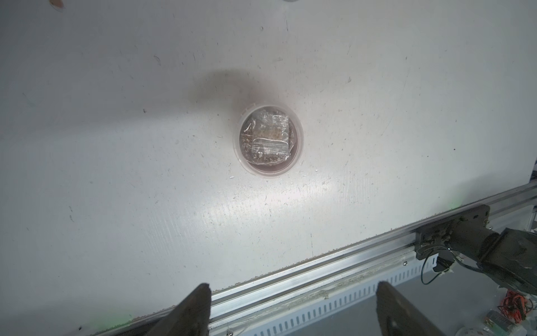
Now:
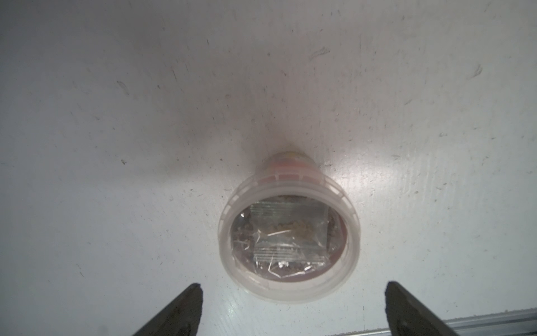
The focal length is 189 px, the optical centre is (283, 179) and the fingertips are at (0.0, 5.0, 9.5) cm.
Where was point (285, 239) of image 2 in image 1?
[267, 139]
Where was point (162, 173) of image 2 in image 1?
[173, 121]
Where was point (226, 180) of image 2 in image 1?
[220, 130]
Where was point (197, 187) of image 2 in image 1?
[198, 133]
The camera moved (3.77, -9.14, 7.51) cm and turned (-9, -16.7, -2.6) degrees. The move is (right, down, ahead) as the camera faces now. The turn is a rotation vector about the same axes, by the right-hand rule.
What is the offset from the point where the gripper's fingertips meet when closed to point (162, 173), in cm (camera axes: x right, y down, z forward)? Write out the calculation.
Match in image 1: (173, 121)
Lens distortion: small
With the camera's turn undone = (173, 121) rotated by (9, 16.7, 2.6) degrees = (237, 92)
Parallax in y = 92 - 173 = -81 px
Pixels from centre = 92 - 179 = -87 px
Depth = (focal length · move down - pixels from centre · move ahead) / parallax = (189 · (-9.14) - (-87) · 7.51) / (-81) = (-1727.46 - (-653.37)) / (-81) = -1074.09 / (-81) = 13.3 cm
Right of the camera ≈ -8.7 cm
Down from the camera ≈ -0.4 cm
Offset = (right, down, depth) - fingertips = (-8.7, -0.4, 13.3) - (0.0, 5.0, 9.5) = (-8.7, -5.4, 3.8) cm
Between the fingers? no
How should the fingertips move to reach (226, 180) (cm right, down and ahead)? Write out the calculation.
Match in image 1: (220, 130)
Lens distortion: small
With the camera's turn undone = (220, 130) rotated by (9, 16.7, 2.6) degrees = (279, 98)
Parallax in y = 98 - 180 = -82 px
Pixels from centre = 98 - 179 = -81 px
Depth = (focal length · move down - pixels from centre · move ahead) / parallax = (189 · (-9.14) - (-81) · 7.51) / (-82) = (-1727.46 - (-608.31)) / (-82) = -1119.15 / (-82) = 13.6 cm
Right of the camera = (x - centre x) · depth / focal length = (226 - 283) · 13.6 / 189 = -4.1 cm
Down from the camera = (y - centre y) · depth / focal length = (180 - 179) · 13.6 / 189 = 0.1 cm
Offset = (right, down, depth) - fingertips = (-4.1, 0.1, 13.6) - (0.0, 5.0, 9.5) = (-4.1, -4.9, 4.1) cm
Between the fingers? no
